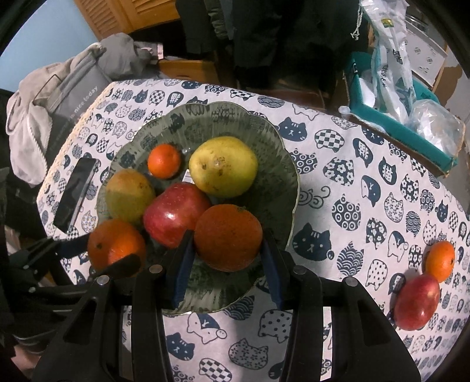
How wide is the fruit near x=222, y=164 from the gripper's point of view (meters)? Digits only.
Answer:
0.058
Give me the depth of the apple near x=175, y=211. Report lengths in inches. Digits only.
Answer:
5.9
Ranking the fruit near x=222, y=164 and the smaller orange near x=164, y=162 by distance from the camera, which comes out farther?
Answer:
smaller orange
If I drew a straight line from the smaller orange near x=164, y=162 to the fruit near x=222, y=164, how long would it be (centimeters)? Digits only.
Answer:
10.2
